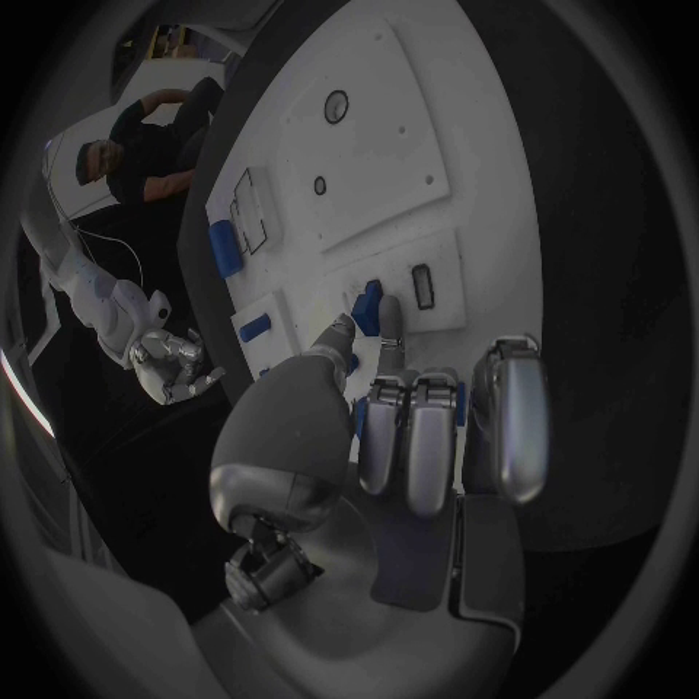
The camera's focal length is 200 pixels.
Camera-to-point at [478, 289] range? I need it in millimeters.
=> 108
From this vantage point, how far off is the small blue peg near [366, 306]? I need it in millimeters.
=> 127
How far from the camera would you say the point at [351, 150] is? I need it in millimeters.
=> 109
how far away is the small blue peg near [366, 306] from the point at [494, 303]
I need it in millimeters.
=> 84
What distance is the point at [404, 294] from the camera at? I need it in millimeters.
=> 131
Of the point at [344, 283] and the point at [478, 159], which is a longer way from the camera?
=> point at [344, 283]
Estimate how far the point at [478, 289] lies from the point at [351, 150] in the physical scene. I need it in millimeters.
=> 112
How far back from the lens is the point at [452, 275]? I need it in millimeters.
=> 108
